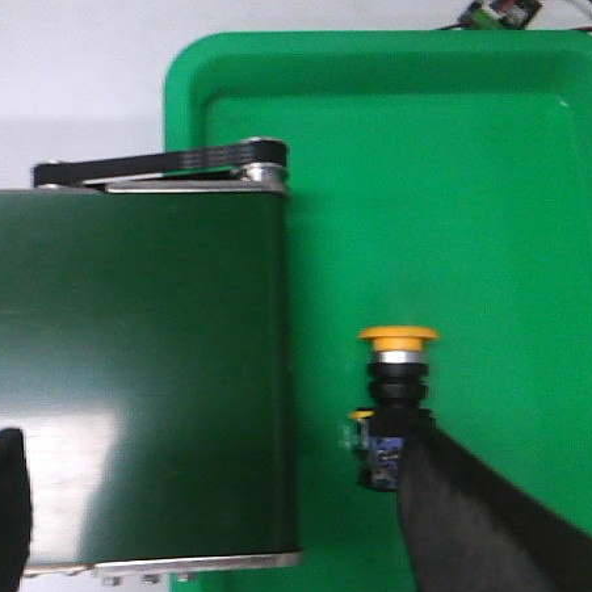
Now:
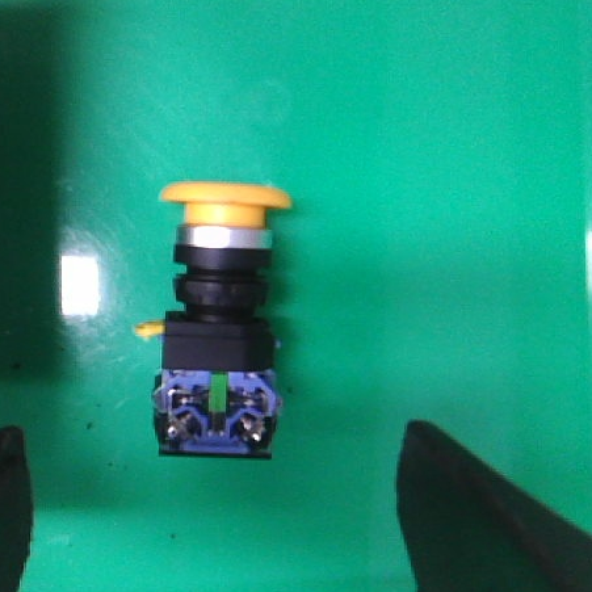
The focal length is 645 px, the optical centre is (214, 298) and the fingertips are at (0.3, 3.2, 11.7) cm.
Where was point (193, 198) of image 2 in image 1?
[384, 335]
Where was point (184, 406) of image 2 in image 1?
[386, 461]
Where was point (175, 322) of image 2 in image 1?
[378, 408]
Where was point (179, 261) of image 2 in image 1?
[370, 374]
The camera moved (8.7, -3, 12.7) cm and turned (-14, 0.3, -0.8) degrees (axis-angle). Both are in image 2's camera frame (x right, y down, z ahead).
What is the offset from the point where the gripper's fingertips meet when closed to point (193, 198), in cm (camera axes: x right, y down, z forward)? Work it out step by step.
Match in image 1: (384, 335)
Lens distortion: small
Without the rotation = (384, 335) rotated by (14, -0.3, 0.8) degrees = (384, 178)
Shift in x = 384 − 193 = 191 px
Pixels from centre = 384 − 214 = 170 px
Depth = (focal length × move right − pixels from centre × move ahead) ÷ shift = (645 × 8.7 − 170 × 12.7) ÷ 191 = (5611.5 − 2159) ÷ 191 = 3452.5 ÷ 191 = 18.1 cm
Right of the camera = (x − centre x) × depth ÷ focal length = (193 − 214) × 18.1 ÷ 645 = -0.6 cm
Down from the camera = (y − centre y) × depth ÷ focal length = (198 − 298) × 18.1 ÷ 645 = -2.8 cm
Offset = (right, down, depth) − fingertips = (-0.6, -2.8, 18.1) − (0.3, 3.2, 11.7) = (-0.9, -6.0, 6.4) cm
Between the fingers? no
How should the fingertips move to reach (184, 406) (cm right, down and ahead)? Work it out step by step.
Match in image 1: (386, 461)
Lens distortion: small
Without the rotation = (386, 461) rotated by (14, -0.3, 0.8) degrees = (376, 302)
Shift in x = 376 − 184 = 192 px
Pixels from centre = 376 − 214 = 162 px
Depth = (focal length × move right − pixels from centre × move ahead) ÷ shift = (645 × 8.7 − 162 × 12.7) ÷ 192 = (5611.5 − 2057.4) ÷ 192 = 3554.1 ÷ 192 = 18.5 cm
Right of the camera = (x − centre x) × depth ÷ focal length = (184 − 214) × 18.5 ÷ 645 = -0.9 cm
Down from the camera = (y − centre y) × depth ÷ focal length = (406 − 298) × 18.5 ÷ 645 = 3.1 cm
Offset = (right, down, depth) − fingertips = (-0.9, 3.1, 18.5) − (0.3, 3.2, 11.7) = (-1.2, -0.1, 6.8) cm
Between the fingers? no
